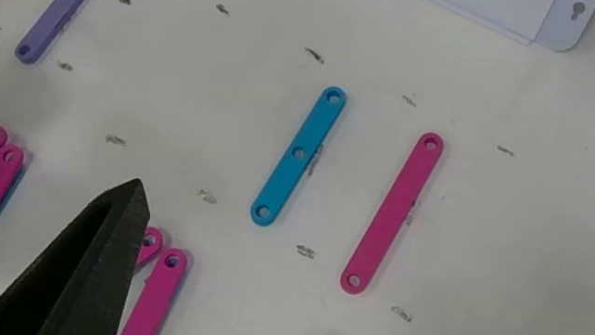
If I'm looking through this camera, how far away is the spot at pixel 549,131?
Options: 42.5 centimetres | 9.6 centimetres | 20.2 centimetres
42.5 centimetres
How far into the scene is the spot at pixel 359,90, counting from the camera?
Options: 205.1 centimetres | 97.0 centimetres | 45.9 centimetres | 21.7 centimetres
45.9 centimetres
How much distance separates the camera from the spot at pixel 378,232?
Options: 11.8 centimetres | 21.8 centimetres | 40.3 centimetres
40.3 centimetres
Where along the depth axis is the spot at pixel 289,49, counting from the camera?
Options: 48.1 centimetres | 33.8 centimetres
48.1 centimetres
